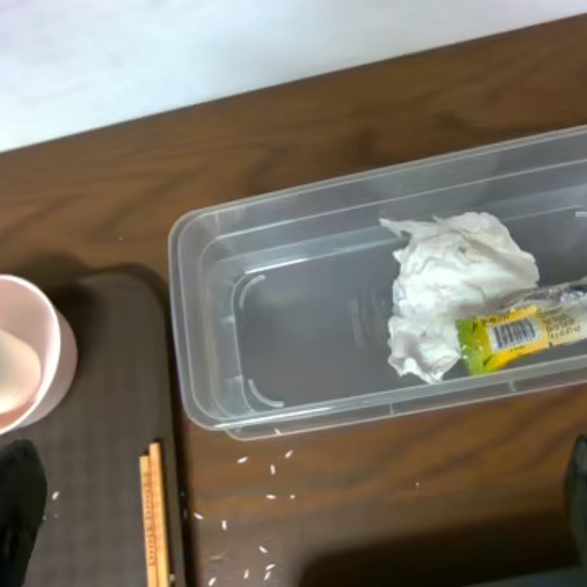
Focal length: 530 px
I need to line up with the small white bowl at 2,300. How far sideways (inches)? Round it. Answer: The TCP must translate sideways to align with the small white bowl at 2,300, by 9 inches to the left.
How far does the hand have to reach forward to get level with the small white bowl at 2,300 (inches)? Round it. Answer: Looking down the gripper's axis, the fingertips are behind the small white bowl at 2,300 by 11 inches.
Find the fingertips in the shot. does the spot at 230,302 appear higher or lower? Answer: In the shot, the spot at 230,302 appears higher than the fingertips.
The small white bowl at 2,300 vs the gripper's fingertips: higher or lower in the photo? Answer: In the photo, the small white bowl at 2,300 appears higher than the gripper's fingertips.
